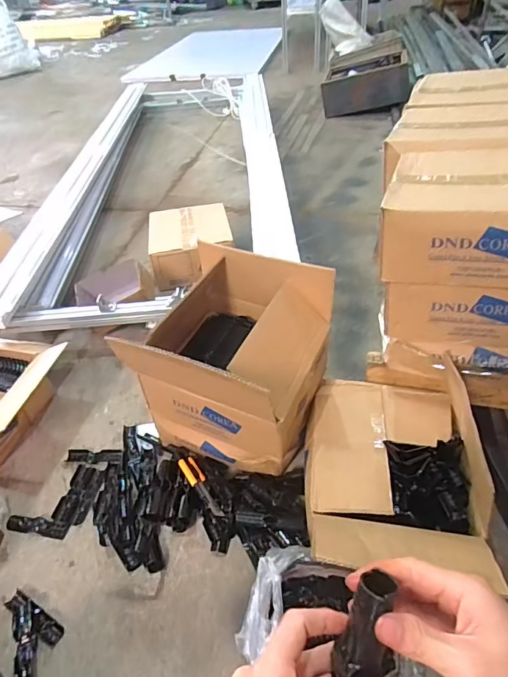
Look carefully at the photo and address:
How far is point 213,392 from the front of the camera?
0.77m

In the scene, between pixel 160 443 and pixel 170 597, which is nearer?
pixel 170 597

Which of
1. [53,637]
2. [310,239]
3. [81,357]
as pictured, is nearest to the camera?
[53,637]

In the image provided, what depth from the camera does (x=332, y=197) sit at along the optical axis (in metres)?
2.00

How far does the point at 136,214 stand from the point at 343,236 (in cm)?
87.3

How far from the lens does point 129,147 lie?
2459mm

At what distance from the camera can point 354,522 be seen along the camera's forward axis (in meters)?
0.73

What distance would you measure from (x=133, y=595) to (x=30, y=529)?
270mm

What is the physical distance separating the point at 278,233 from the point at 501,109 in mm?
626

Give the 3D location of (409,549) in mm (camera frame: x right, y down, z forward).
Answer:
(230, 312, 669)

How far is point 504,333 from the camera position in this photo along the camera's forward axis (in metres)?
0.79

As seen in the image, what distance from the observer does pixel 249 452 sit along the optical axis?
0.88 metres

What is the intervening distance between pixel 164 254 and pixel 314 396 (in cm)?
75.8

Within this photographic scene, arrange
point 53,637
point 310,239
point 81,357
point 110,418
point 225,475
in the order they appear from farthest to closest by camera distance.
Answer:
point 310,239 → point 81,357 → point 110,418 → point 225,475 → point 53,637

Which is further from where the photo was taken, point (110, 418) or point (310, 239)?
point (310, 239)

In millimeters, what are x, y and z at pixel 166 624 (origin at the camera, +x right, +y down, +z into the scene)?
(-151, 492, 780)

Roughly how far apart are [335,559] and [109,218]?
5.448 ft

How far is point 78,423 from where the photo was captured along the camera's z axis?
3.675 feet

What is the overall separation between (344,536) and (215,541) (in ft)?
0.93

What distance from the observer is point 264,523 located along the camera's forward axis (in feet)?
2.86

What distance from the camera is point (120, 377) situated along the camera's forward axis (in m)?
1.25

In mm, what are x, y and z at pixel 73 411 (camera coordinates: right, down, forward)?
(-456, 185, 1148)

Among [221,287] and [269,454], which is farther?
[221,287]
